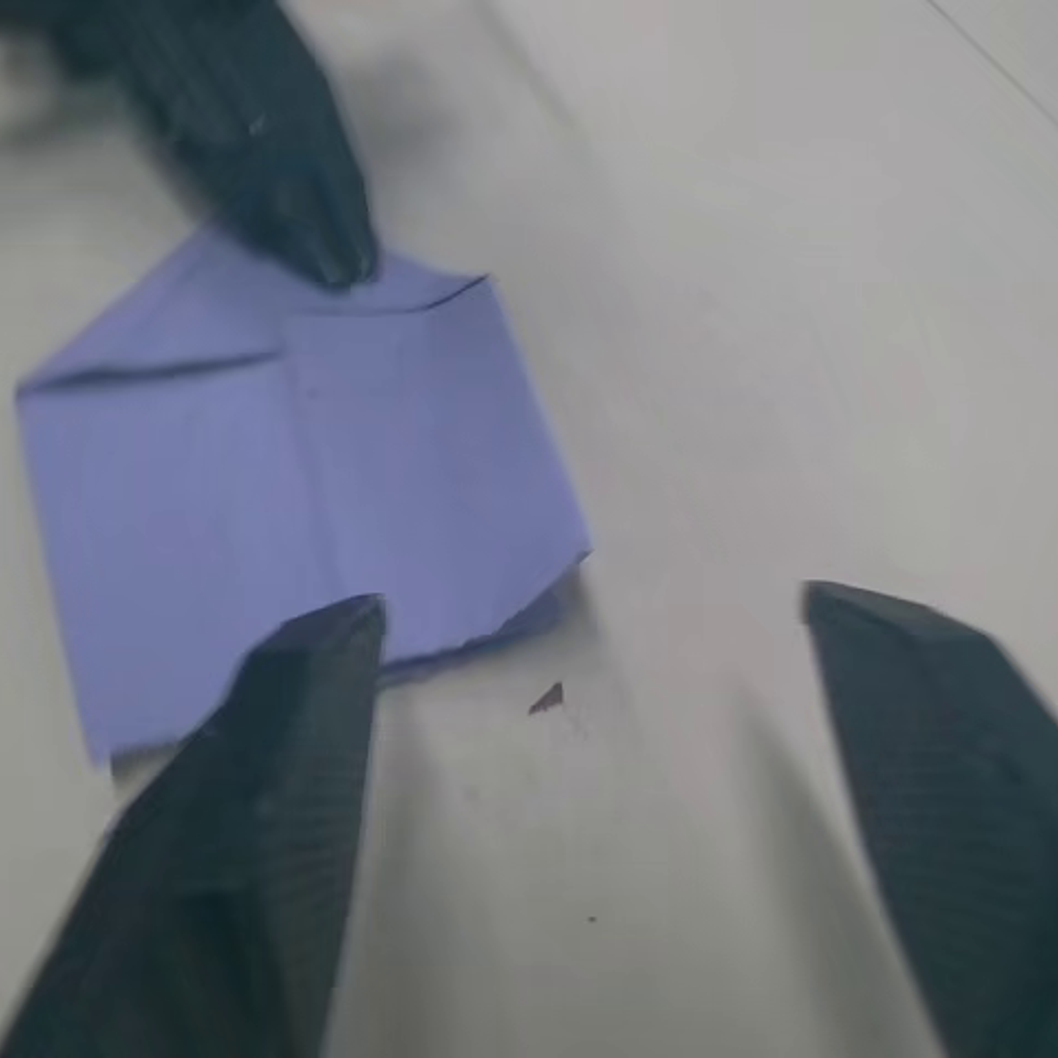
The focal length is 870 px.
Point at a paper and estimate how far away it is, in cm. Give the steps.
Pixel: (258, 446)
Edges: (42, 532), (525, 378)
Apparent size = √((525 - 42)² + (532 - 378)²) = 507 px
Physical size ≈ 8.9 cm
Depth = focal length · physical size / apparent size = 870 · 8.9 / 507 = 15.3 cm
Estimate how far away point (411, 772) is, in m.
0.129
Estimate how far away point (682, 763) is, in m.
0.134
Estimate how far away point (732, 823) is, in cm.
12.9
